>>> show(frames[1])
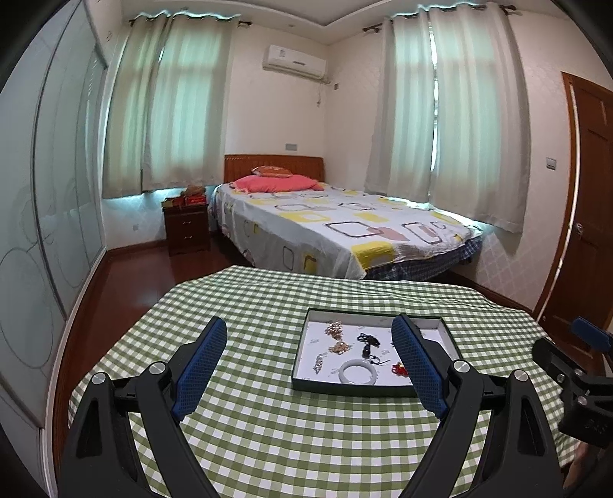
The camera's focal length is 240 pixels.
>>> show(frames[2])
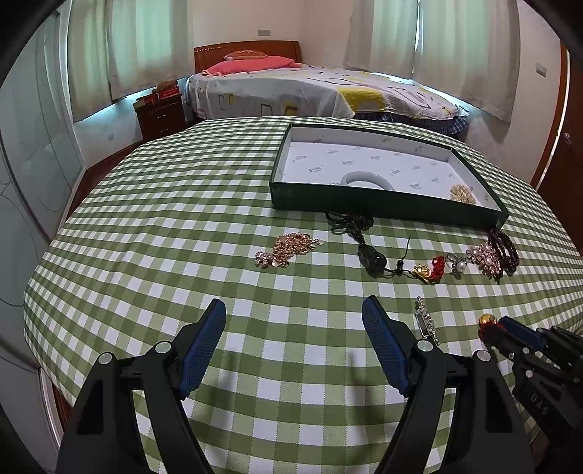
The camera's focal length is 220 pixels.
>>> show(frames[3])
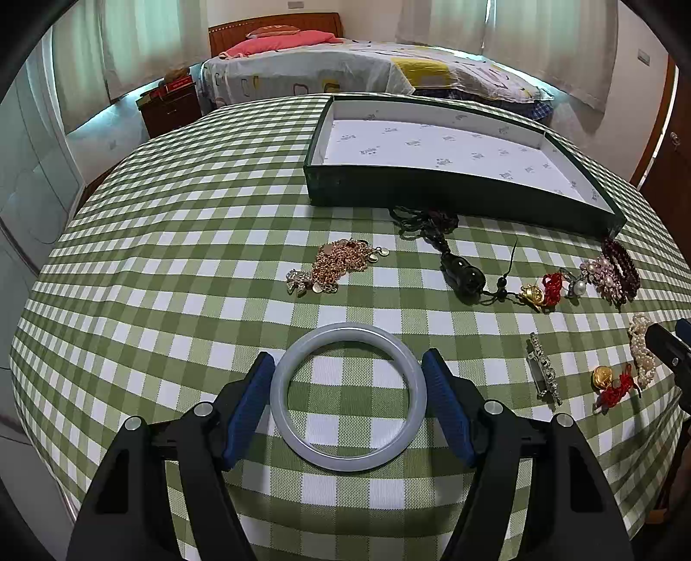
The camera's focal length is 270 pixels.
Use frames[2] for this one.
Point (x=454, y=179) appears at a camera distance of 0.31 metres.
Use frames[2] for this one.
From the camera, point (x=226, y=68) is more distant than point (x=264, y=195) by 1.25 metres.
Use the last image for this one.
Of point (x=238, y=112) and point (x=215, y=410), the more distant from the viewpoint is point (x=238, y=112).
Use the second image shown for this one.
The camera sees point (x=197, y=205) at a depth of 0.25 metres.
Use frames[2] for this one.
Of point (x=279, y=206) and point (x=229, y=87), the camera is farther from point (x=229, y=87).
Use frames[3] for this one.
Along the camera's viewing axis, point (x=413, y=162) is 0.23 metres out.
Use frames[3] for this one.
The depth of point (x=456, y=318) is 0.14 metres.
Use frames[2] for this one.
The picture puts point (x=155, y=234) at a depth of 0.22 metres.
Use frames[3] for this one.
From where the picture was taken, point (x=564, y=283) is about 0.15 metres away.
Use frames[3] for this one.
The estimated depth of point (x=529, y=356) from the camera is 0.12 metres.
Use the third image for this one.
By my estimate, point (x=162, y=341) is 0.13 metres from the camera.
